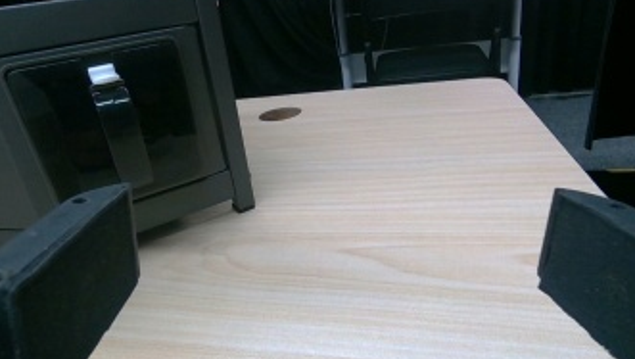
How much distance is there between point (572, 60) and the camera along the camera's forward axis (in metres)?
2.176

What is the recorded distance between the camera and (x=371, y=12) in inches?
57.40

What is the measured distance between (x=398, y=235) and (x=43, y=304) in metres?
0.264

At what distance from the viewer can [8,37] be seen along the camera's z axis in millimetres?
249

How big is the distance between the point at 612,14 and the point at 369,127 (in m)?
0.968

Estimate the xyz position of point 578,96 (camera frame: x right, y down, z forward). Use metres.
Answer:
(1.398, -0.443, 2.285)

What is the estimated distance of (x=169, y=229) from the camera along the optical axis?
13.99 inches

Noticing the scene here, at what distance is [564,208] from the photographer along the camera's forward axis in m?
0.089

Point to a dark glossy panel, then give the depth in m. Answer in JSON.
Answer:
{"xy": [117, 123], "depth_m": 0.266}

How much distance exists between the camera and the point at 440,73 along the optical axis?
149.3cm

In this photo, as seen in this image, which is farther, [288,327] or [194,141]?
[194,141]

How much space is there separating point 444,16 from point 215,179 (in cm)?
200.9

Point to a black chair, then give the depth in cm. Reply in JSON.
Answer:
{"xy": [434, 8], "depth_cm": 144.5}

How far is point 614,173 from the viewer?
1.412m

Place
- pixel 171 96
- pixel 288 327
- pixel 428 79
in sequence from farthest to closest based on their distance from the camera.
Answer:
pixel 428 79 > pixel 171 96 > pixel 288 327

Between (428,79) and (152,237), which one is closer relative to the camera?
(152,237)

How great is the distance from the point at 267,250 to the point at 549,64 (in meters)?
2.360

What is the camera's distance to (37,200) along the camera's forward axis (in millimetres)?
283

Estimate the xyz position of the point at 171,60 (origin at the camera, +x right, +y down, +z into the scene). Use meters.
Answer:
(-0.107, -0.088, 0.301)
